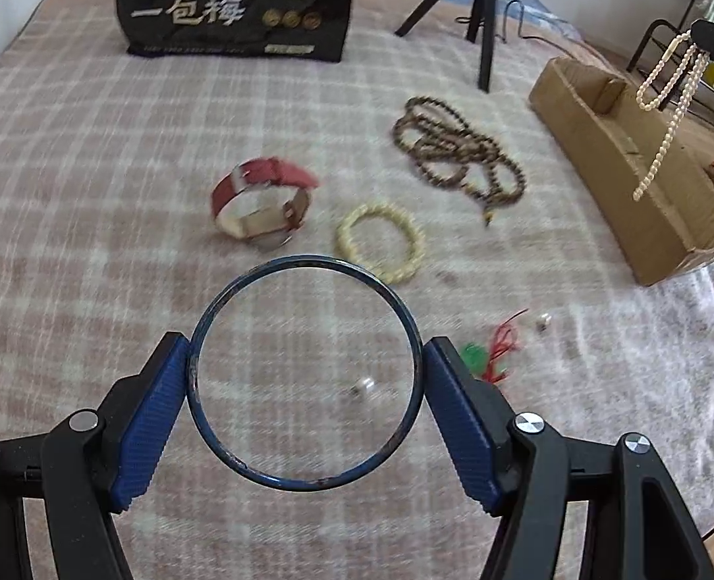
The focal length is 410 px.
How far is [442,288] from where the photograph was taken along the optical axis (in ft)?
0.85

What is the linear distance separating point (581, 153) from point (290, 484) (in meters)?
0.38

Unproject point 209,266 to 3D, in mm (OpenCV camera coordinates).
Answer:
(-89, -13, 233)

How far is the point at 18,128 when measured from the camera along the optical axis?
0.24 metres

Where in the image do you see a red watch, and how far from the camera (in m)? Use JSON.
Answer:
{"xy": [261, 203], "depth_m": 0.263}

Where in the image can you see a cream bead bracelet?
(381,231)

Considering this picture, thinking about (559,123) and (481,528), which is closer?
(481,528)

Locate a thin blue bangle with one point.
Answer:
(302, 485)

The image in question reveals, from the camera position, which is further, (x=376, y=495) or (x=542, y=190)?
(x=542, y=190)

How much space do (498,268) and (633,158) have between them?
311mm

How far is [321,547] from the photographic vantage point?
177 mm

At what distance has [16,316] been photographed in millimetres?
185

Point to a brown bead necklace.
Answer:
[460, 156]

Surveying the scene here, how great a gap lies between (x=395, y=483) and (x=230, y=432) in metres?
0.09

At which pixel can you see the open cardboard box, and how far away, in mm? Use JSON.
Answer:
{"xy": [630, 162], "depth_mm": 281}

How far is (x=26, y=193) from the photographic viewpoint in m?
0.22

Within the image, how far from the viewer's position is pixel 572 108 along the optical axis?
33.1 centimetres

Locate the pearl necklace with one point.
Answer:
(680, 108)

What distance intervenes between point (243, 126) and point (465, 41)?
14.23 inches

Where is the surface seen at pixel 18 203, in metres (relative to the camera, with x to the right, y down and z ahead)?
(-0.246, -0.056, 0.215)

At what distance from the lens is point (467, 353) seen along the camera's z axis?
0.789ft

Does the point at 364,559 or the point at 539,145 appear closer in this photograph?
the point at 364,559

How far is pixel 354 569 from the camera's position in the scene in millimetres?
174
